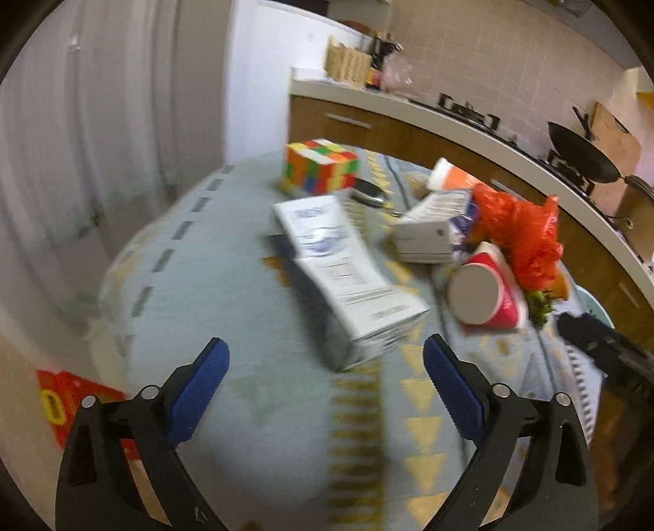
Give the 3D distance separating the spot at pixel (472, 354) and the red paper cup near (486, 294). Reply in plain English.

The Euclidean distance from the spot at pixel (472, 354) to the red paper cup near (486, 294) measures 50 mm.

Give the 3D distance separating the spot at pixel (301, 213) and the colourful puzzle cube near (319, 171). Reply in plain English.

The Euclidean distance from the spot at pixel (301, 213) to the colourful puzzle cube near (319, 171) measures 57 mm.

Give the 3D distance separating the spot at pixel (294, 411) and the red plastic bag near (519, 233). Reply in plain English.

The Euclidean distance from the spot at pixel (294, 411) to the red plastic bag near (519, 233) measures 244 mm.

